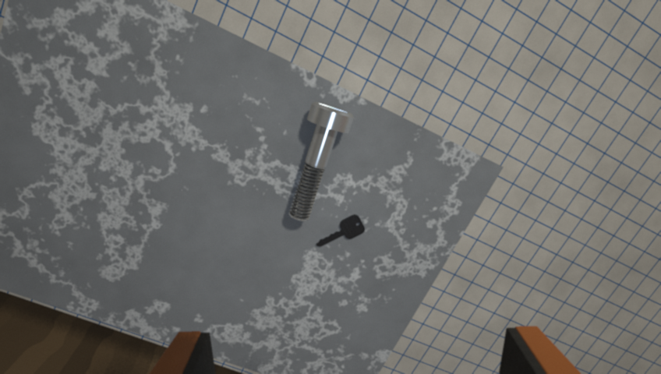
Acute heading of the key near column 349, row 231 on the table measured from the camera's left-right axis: 27 degrees
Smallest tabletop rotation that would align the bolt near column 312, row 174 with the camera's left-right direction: 72 degrees
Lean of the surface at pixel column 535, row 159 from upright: 90 degrees
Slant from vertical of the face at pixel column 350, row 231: 90 degrees
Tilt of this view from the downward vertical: 17 degrees
